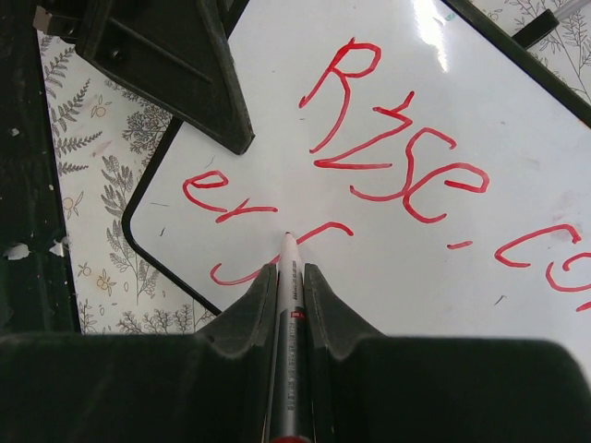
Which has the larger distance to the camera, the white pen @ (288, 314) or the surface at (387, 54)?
the surface at (387, 54)
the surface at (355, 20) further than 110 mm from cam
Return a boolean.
true
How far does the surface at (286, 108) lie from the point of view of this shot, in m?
0.174 m
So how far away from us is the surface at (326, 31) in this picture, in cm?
15.9 cm
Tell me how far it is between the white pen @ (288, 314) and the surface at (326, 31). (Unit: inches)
4.9 in
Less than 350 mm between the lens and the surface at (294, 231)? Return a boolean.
true
